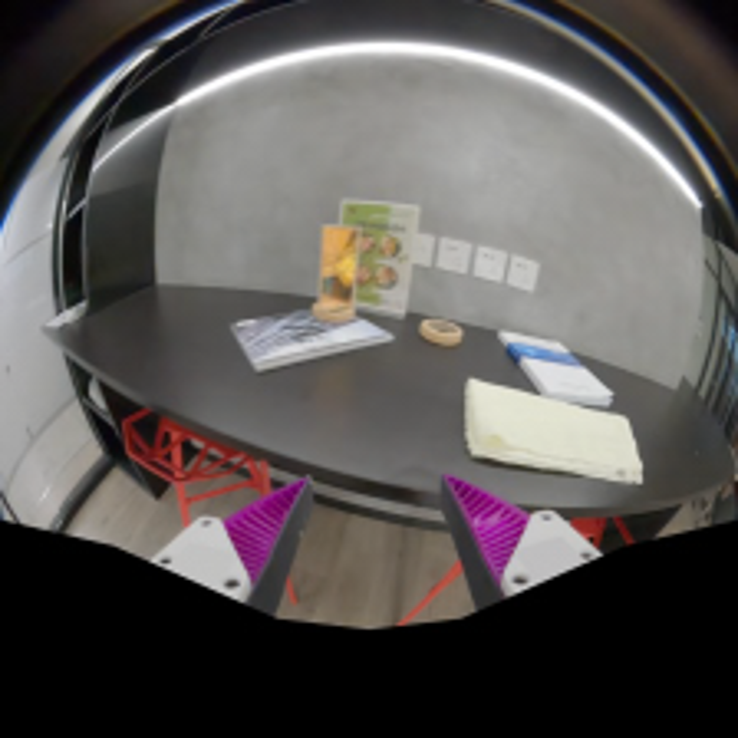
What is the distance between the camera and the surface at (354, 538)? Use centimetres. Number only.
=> 120.4
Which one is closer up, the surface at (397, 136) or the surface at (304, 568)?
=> surface at (397, 136)
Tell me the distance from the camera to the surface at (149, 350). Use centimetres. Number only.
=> 49.2
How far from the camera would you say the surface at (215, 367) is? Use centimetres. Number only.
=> 46.8
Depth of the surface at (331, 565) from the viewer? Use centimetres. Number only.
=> 106.0
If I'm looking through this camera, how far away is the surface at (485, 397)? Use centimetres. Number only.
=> 44.4
